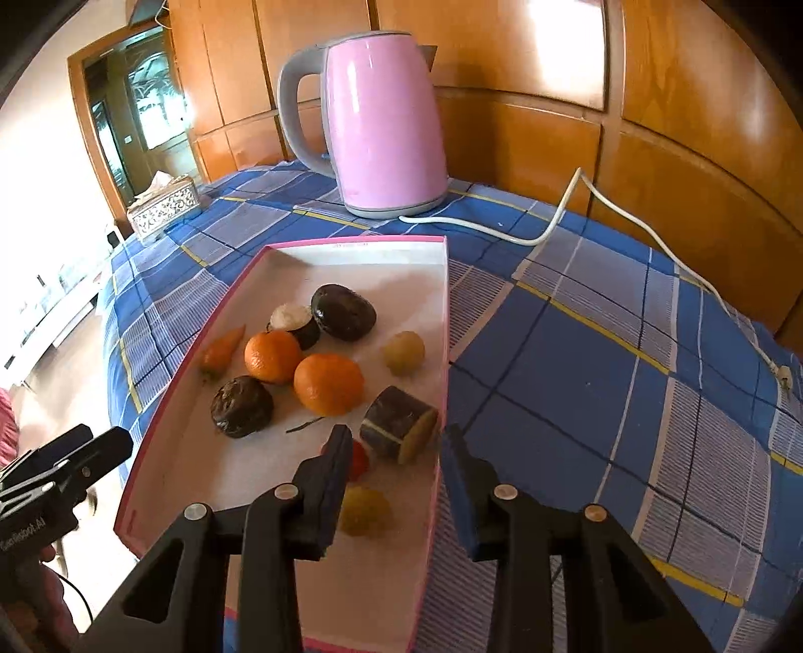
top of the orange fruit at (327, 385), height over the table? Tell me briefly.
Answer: It reaches 40 mm.
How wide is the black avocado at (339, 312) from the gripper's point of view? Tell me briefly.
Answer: Around 48 mm across.
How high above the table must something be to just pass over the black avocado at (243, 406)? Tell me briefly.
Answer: Its top is 29 mm up.
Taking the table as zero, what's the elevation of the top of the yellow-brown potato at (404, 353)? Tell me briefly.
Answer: It reaches 25 mm.
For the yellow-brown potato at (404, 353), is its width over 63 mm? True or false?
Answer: False.
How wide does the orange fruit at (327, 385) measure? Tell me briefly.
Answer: Probably around 40 mm.
